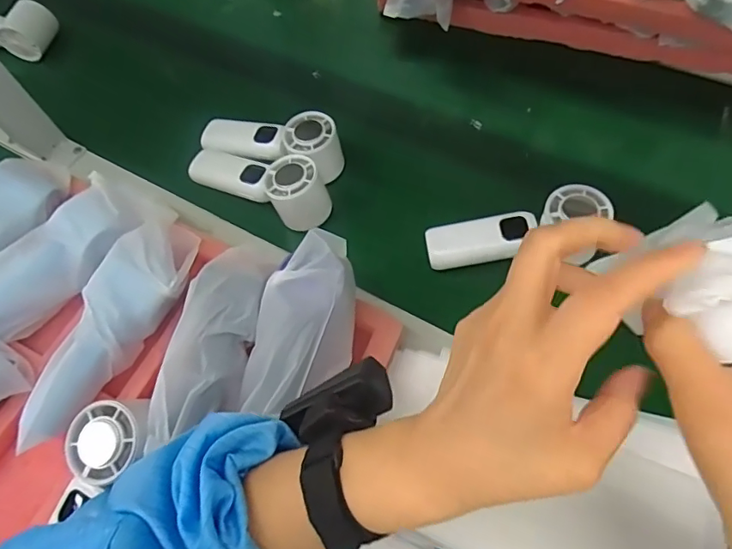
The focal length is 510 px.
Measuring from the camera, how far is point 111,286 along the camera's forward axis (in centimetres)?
40.7

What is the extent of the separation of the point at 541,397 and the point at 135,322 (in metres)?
0.323

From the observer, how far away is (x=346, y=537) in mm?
274

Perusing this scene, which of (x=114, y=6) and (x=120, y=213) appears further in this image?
(x=114, y=6)

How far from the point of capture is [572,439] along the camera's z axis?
9.01 inches

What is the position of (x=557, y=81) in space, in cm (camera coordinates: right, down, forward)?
(22.7, -23.0, 60.2)

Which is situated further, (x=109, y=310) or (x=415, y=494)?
(x=109, y=310)

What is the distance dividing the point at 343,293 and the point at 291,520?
0.502 feet

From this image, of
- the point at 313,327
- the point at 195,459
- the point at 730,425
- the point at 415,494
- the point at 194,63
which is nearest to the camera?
the point at 730,425

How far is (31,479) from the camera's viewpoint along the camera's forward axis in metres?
0.414

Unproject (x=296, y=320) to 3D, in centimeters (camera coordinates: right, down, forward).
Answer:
(-5.1, 3.3, 37.5)

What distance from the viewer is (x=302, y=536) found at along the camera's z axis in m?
0.306

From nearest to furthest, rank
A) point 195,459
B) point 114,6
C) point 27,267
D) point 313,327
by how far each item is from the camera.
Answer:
1. point 195,459
2. point 313,327
3. point 27,267
4. point 114,6

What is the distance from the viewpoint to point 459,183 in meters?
0.631

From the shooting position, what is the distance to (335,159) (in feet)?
1.706

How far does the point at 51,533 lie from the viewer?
0.931 feet

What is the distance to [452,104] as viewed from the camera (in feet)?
2.026

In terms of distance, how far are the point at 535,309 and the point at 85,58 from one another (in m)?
0.825

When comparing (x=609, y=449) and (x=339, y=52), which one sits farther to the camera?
(x=339, y=52)

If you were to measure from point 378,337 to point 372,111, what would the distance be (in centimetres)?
30.5

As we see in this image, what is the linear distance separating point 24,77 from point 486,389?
761 mm

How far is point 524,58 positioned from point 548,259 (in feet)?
1.511

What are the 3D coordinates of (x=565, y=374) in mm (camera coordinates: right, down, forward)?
(81, 40, 214)
